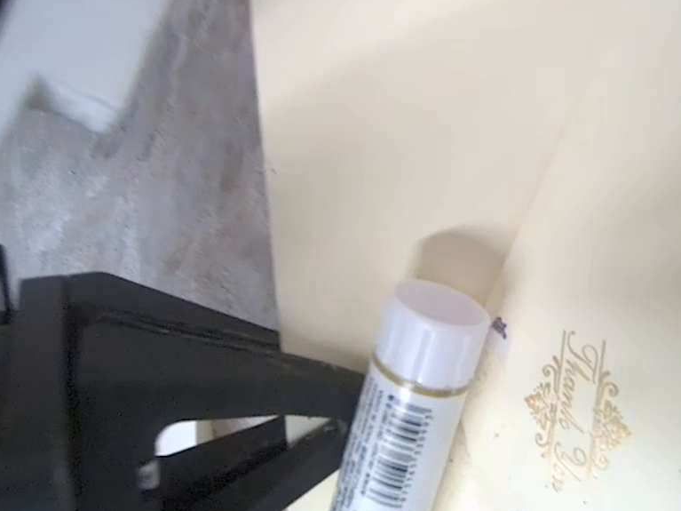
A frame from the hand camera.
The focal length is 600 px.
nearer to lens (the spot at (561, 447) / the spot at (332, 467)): The spot at (561, 447)
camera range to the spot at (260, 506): 15.6 cm
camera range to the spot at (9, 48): 10.1 cm
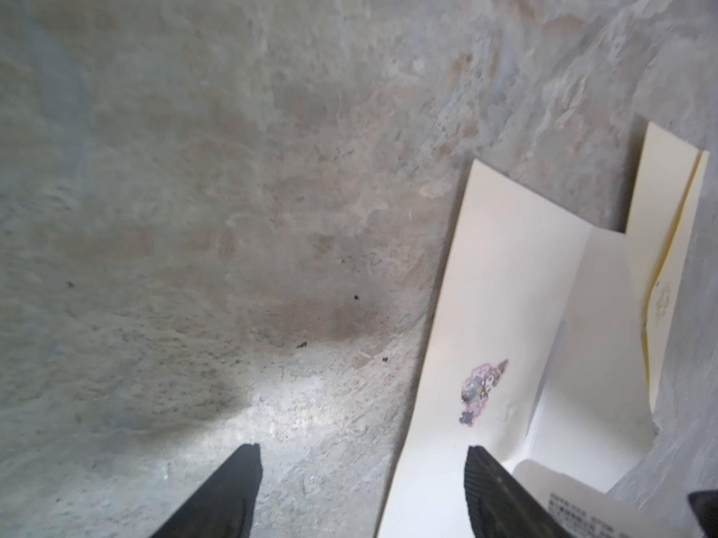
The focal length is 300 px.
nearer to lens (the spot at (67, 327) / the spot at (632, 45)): The spot at (67, 327)
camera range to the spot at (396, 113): 12.1 cm
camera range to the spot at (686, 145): 22.2 cm
